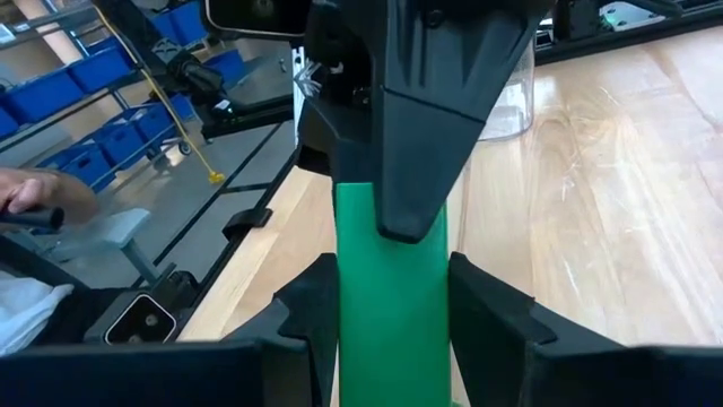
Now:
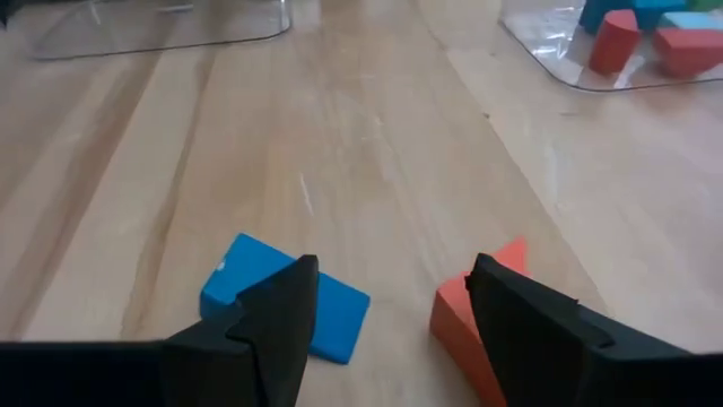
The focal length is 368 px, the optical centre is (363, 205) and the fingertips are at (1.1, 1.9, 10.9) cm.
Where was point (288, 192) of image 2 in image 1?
[555, 277]
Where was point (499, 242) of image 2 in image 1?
out of view
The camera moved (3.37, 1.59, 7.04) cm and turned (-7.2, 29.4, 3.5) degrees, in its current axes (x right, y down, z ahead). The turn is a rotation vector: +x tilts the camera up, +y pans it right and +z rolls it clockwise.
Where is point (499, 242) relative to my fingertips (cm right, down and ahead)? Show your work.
Same point in image 1: out of view, so can't triangulate
Depth ≈ 16.9 cm
Right of the camera = (x - centre x) × depth / focal length = (499 - 363) × 16.9 / 368 = 6.2 cm
Down from the camera = (y - centre y) × depth / focal length = (242 - 205) × 16.9 / 368 = 1.7 cm
Offset = (right, down, depth) - fingertips = (6.2, 1.7, 16.9) - (1.1, 1.9, 10.9) = (5.1, -0.2, 6.0) cm
Between the fingers? no
